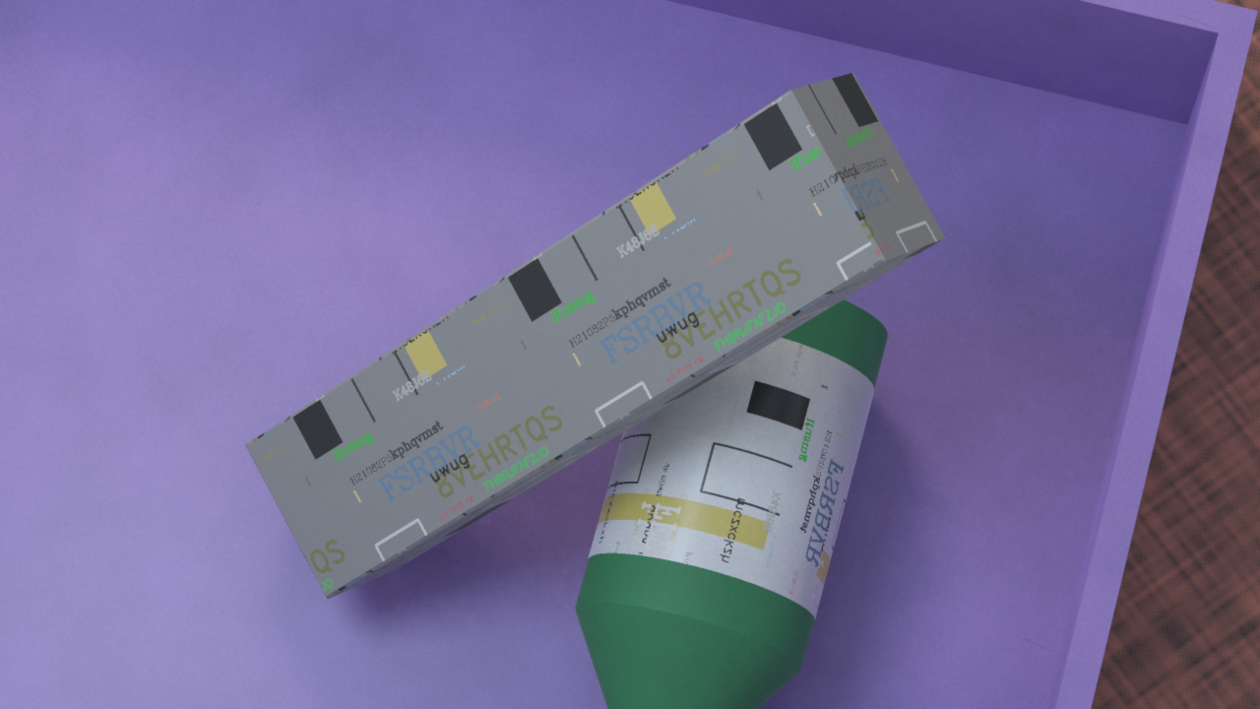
Q1. Need depth of pixel x=447, y=682 from the camera. [centimeters]
A1. 95.4 centimetres.

Q2. Work out how far the box seen at x=598, y=333 is from pixel x=726, y=90. [centimeters]
A2. 13.8 centimetres.

Q3. Where along the depth axis is the box seen at x=598, y=333, counting from the camera in centimeters?
A3. 87.8 centimetres.

Q4. What's the distance to pixel x=657, y=388 from the camera position in centimeters?
A4. 87.3 centimetres.

Q5. How far does the camera sit from pixel x=624, y=675 in centimeters?
A5. 90.7 centimetres.

Q6. How much distance separates the camera from pixel x=631, y=446 in centimeters?
A6. 92.2 centimetres.

Q7. how far away is pixel x=726, y=90 from the camera in this shot
[centimeters]
A7. 99.3 centimetres.

Q8. need distance pixel x=657, y=388 to pixel x=631, y=446
[centimeters]
A8. 5.2 centimetres.

